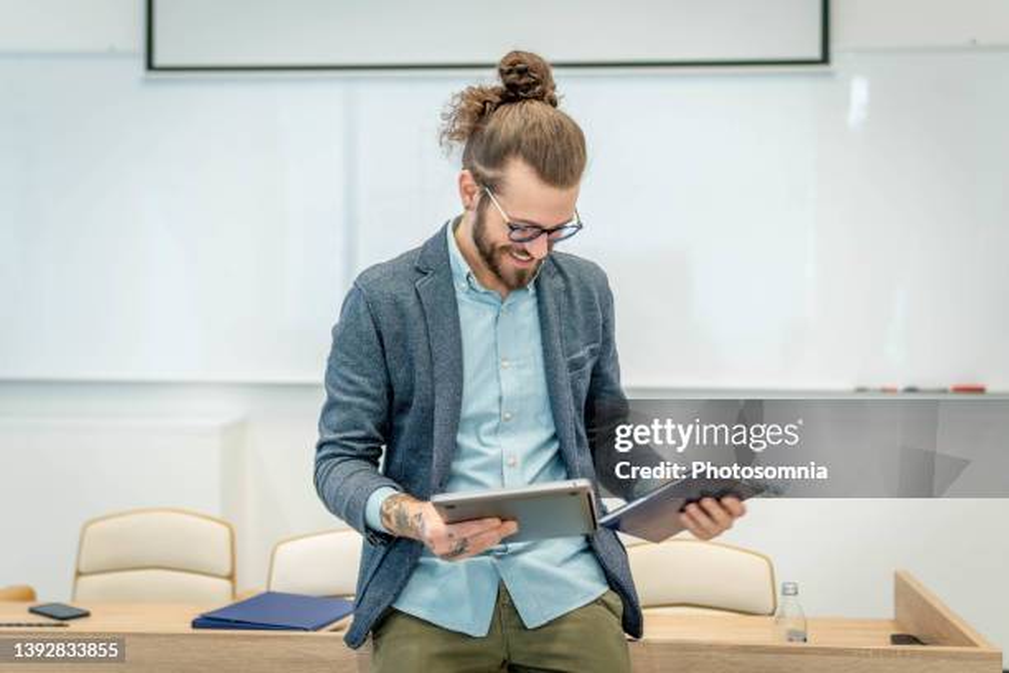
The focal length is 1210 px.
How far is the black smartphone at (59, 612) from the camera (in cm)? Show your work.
Edges: (29, 607), (89, 616)
Actual size across the view ≈ 15.2 cm
Apparent size = √((89 − 29)² + (616 − 607)²) = 61 px
Distance = focal length × actual size ÷ apparent size = 1210 × 15.2 ÷ 61 = 301.5 cm
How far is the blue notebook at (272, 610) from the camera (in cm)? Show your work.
Edges: (200, 614), (348, 617)
Actual size across the view ≈ 33.7 cm
Apparent size = √((348 − 200)² + (617 − 614)²) = 148 px
Distance = focal length × actual size ÷ apparent size = 1210 × 33.7 ÷ 148 = 275.5 cm
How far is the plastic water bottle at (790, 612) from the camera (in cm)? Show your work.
Edges: (788, 581), (793, 643)
Actual size across the view ≈ 14.0 cm
Apparent size = √((793 − 788)² + (643 − 581)²) = 62 px
Distance = focal length × actual size ÷ apparent size = 1210 × 14.0 ÷ 62 = 273.2 cm
